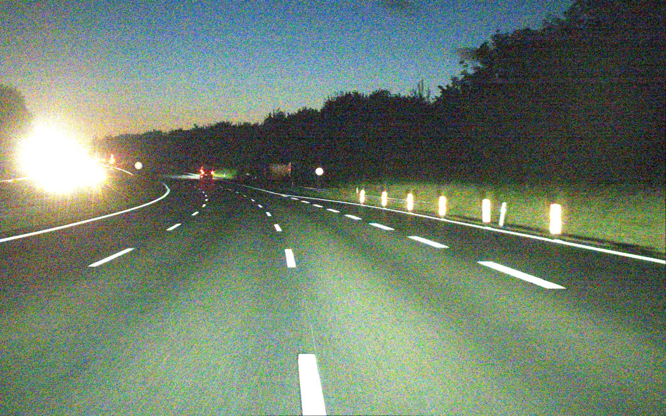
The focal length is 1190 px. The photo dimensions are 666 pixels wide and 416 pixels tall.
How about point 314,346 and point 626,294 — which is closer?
point 314,346

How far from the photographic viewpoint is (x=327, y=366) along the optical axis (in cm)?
1016

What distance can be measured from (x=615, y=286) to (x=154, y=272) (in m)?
7.82

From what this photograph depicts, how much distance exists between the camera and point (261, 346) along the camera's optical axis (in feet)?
37.7

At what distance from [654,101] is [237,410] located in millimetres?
36938

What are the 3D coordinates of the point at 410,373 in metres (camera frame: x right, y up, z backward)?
(0.67, -1.41, -9.96)

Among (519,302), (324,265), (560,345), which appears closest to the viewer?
(560,345)

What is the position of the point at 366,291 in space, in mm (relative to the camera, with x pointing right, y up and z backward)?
(520, -1280, -17541)

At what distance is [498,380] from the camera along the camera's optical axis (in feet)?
31.2

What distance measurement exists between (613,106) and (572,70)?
16257mm

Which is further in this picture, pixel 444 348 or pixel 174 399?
pixel 444 348

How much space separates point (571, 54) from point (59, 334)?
51141mm

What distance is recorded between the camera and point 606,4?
6214cm

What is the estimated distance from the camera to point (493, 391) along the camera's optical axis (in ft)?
29.5

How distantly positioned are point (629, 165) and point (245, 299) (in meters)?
29.4

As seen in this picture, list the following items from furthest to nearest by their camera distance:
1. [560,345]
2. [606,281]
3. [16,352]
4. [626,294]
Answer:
[606,281]
[626,294]
[560,345]
[16,352]

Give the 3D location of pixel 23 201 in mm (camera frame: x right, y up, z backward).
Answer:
(-10620, 82, -41076)

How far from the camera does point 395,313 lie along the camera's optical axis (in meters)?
14.5

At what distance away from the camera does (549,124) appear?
193ft

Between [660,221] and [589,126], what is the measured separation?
6.70m

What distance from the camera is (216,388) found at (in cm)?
909

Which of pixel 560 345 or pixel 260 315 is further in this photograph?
pixel 260 315

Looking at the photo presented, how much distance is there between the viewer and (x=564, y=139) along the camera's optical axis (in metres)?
52.7
